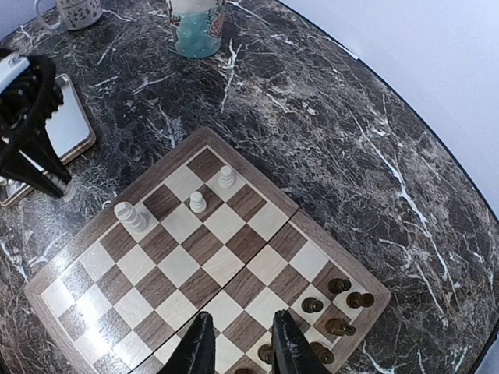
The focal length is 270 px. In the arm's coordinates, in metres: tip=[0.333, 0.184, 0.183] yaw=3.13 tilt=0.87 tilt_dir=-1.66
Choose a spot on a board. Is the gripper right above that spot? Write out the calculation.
Board: at (118, 298)
Going straight down, the gripper lands at: (228, 309)
Gap right in the picture ≈ -0.105 m
Gap up in the picture ≈ 0.003 m
Picture right, in the arm's axes = (cos(yaw), sin(yaw)) = (cos(3.13), sin(3.13)) = (-1.000, 0.012)
Picture up, in the arm's axes = (-sin(yaw), cos(yaw)) = (-0.012, -1.000)
Move = gap right × picture right + gap up × picture up = -0.105 × (-1.000, 0.012) + 0.003 × (-0.012, -1.000) = (0.105, -0.004) m
Target = tip + move = (0.333, 0.184) + (0.105, -0.004) = (0.438, 0.180) m
Length of the move = √(0.105² + (-0.004)²) = 0.105 m
Lined up (within 0.02 m)? 0.105 ≥ 0.02, so no
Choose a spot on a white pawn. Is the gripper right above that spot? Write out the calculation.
White pawn: at (198, 202)
Going straight down, the gripper lands at: (228, 309)
Gap right in the picture ≈ -0.030 m
Gap up in the picture ≈ 0.096 m
Picture right, in the arm's axes = (cos(yaw), sin(yaw)) = (cos(3.13), sin(3.13)) = (-1.000, 0.012)
Picture up, in the arm's axes = (-sin(yaw), cos(yaw)) = (-0.012, -1.000)
Move = gap right × picture right + gap up × picture up = -0.030 × (-1.000, 0.012) + 0.096 × (-0.012, -1.000) = (0.029, -0.096) m
Target = tip + move = (0.333, 0.184) + (0.029, -0.096) = (0.362, 0.088) m
Length of the move = √(0.029² + (-0.096)²) = 0.100 m
Lined up (within 0.02 m)? 0.100 ≥ 0.02, so no
